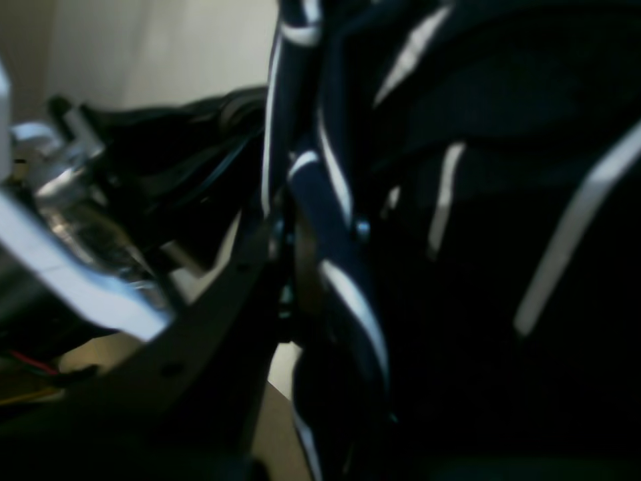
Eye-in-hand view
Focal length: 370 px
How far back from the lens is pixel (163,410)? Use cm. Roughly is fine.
About 5 centimeters

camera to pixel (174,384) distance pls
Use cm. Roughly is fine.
About 5 centimeters

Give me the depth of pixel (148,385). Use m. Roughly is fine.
About 0.05 meters

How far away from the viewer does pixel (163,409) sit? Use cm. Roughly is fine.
About 5 centimeters

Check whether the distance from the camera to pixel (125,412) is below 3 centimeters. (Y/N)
N

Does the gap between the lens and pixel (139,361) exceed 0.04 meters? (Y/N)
Y

